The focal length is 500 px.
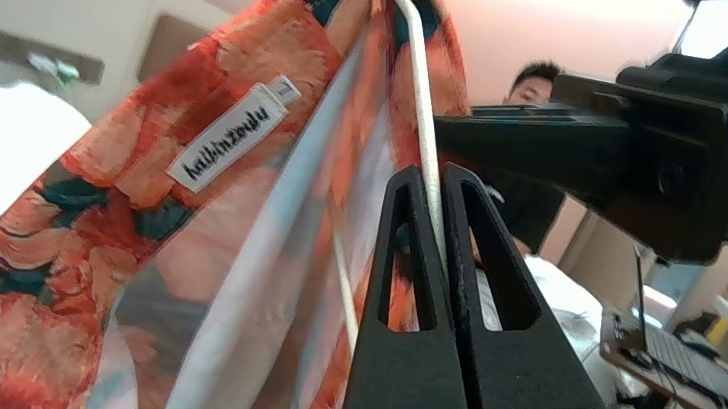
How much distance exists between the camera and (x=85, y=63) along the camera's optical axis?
1800 millimetres

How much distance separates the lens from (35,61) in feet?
5.54

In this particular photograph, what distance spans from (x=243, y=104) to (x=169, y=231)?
0.170 ft

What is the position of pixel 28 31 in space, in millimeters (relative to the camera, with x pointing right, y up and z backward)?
(-1093, 565, -1656)

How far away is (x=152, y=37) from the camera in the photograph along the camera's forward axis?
6.325 feet

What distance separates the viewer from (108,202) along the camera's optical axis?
173 millimetres

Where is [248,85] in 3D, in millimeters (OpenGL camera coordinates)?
(-39, 40, -168)

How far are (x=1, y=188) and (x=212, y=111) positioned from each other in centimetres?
88.4

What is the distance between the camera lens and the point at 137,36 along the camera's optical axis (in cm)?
188.7

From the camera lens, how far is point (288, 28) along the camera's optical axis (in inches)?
6.52

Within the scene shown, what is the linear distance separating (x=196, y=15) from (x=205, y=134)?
2.09 meters

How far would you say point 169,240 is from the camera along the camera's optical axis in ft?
0.58

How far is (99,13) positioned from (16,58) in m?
0.31

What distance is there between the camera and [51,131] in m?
1.02

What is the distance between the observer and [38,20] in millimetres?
1665

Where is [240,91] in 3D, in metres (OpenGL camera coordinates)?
(-0.041, 0.038, -0.168)
